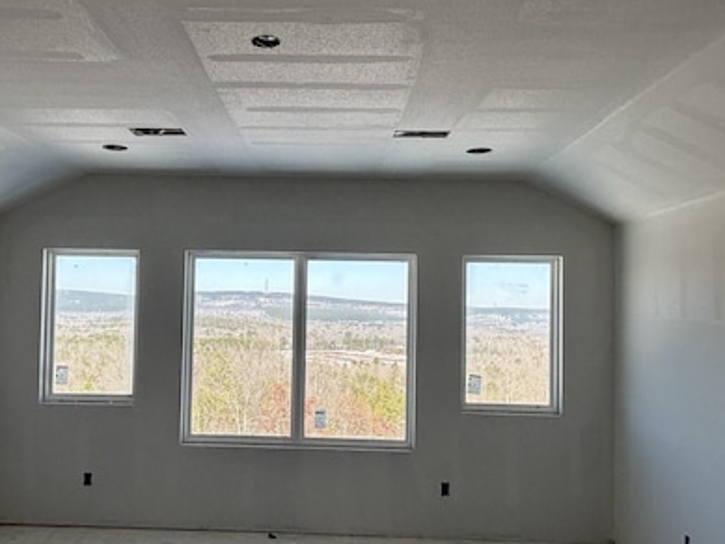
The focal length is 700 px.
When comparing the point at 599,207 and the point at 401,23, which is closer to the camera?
the point at 401,23

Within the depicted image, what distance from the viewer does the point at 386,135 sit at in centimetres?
409

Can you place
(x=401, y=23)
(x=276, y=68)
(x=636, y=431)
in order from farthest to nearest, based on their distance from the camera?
(x=636, y=431) → (x=276, y=68) → (x=401, y=23)

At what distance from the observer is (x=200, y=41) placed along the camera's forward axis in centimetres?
266

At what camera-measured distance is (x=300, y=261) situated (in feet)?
17.9

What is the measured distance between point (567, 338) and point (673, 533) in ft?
5.04

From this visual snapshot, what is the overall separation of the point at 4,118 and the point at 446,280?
324cm

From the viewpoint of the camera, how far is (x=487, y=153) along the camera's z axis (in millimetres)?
4567

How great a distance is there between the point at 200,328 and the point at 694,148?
3536mm

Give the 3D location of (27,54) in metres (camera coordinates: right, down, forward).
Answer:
(-1.34, -0.87, 2.72)

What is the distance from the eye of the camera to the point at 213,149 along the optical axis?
14.7ft

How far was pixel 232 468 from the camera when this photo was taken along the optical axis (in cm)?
520

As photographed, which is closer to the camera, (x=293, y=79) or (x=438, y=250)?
(x=293, y=79)

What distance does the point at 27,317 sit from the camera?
5.19 meters

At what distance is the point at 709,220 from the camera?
163 inches

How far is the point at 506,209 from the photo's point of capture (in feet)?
17.9

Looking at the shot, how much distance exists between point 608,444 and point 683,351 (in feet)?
4.15

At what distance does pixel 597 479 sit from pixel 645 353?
1085mm

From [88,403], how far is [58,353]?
1.57ft

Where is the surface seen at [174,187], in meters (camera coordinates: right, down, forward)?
(-1.46, -0.66, 5.33)

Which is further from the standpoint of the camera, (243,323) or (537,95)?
(243,323)

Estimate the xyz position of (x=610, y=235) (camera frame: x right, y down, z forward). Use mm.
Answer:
(1854, -268, 5500)

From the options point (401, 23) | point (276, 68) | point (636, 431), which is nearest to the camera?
point (401, 23)
